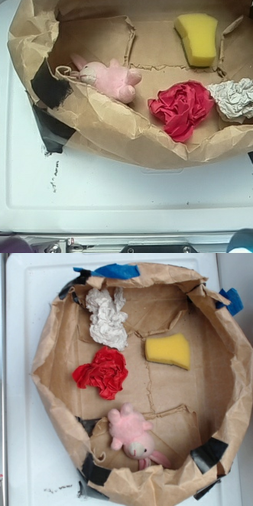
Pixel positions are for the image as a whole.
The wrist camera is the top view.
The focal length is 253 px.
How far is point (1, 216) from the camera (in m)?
0.285
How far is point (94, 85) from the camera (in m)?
0.259
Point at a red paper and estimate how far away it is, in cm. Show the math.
Pixel: (181, 107)
Edge pixels: (163, 124), (206, 89)
Apparent size = √((206 − 163)² + (124 − 89)²) = 55 px
True size ≈ 5.7 cm
Distance = focal length × true size ÷ apparent size = 253 × 5.7 ÷ 55 = 26.2 cm
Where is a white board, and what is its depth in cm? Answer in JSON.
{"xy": [158, 195], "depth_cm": 28.1}
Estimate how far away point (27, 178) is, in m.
0.289
